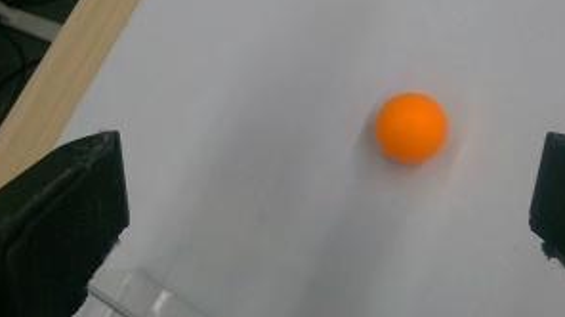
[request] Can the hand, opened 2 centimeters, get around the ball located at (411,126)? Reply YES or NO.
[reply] NO
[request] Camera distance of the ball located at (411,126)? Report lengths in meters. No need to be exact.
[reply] Roughly 0.23 meters.
